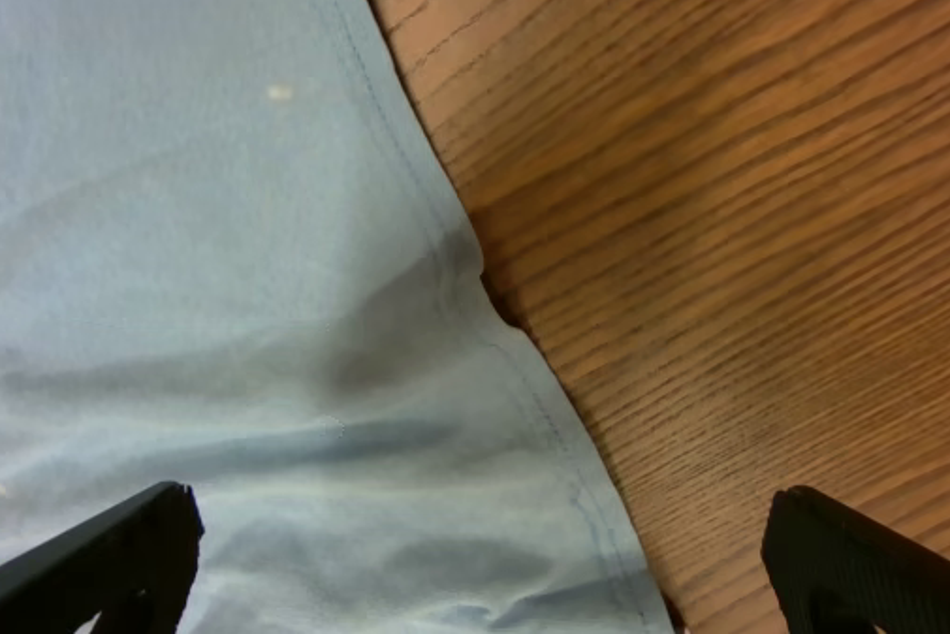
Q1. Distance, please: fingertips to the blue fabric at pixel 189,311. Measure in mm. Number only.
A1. 151

